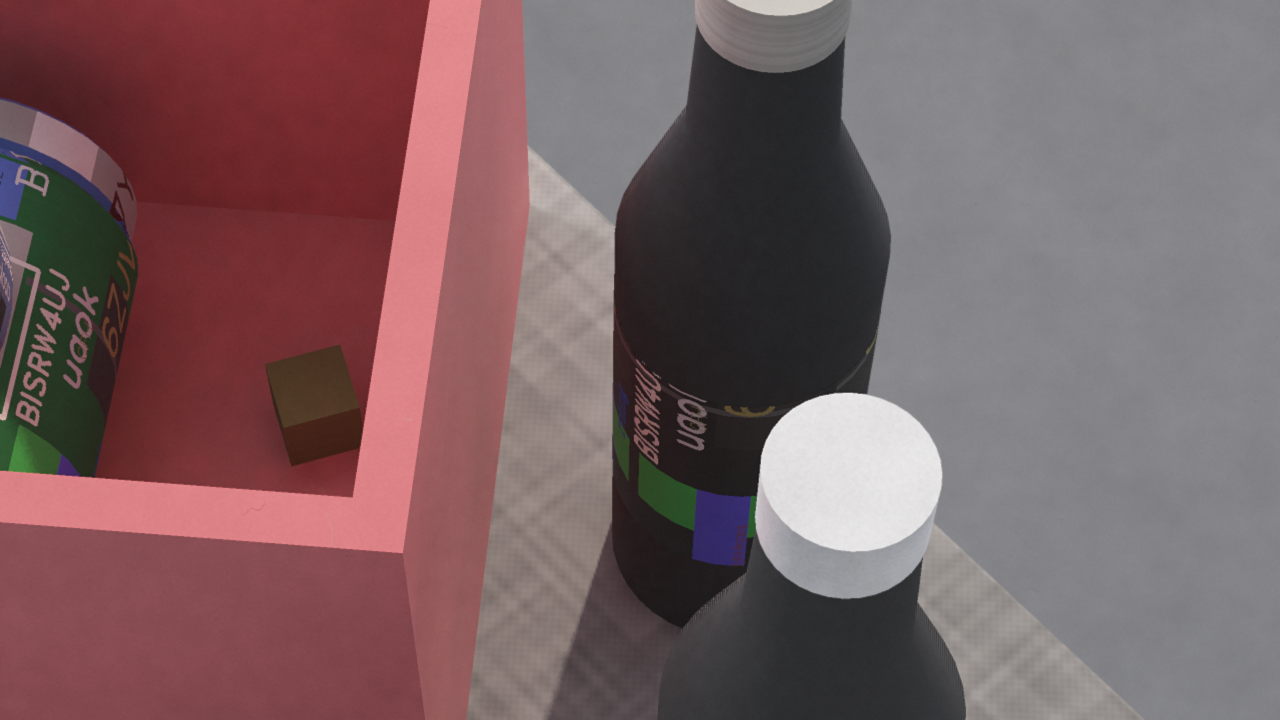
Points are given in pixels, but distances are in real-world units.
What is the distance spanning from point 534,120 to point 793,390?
1.257 meters

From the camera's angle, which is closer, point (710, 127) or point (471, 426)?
point (710, 127)

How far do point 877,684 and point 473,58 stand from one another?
0.167 meters

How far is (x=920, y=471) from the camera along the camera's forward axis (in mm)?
437

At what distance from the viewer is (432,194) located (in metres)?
0.540

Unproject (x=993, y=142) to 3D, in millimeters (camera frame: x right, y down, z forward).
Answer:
(242, -149, 1812)

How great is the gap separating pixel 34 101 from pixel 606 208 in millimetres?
1083

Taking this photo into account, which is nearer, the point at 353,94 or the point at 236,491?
the point at 236,491

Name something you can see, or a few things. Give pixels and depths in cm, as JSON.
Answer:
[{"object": "block", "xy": [315, 405], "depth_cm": 68.4}]

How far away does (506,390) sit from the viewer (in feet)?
2.339

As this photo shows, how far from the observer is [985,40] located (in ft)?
6.096

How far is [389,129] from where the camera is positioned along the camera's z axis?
27.68 inches

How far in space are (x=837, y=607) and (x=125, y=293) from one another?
28.2 centimetres

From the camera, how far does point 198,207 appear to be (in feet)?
2.430

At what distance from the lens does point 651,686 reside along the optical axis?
2.194 ft

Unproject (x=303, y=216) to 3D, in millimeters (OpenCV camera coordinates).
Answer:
(-94, -40, 740)

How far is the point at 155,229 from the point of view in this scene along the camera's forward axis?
0.737m

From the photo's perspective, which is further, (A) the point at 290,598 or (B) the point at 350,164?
(B) the point at 350,164
